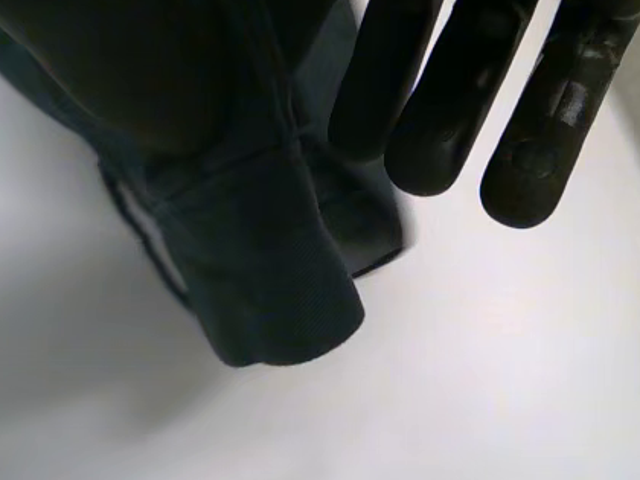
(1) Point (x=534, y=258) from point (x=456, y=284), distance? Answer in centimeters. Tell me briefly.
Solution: Just about 10.2 centimeters.
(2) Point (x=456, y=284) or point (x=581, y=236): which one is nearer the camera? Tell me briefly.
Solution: Point (x=456, y=284), it seems.
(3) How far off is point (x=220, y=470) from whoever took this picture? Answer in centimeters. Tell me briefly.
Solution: 24.3 centimeters or so.
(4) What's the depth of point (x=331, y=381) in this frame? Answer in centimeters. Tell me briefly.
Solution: Close to 28.9 centimeters.
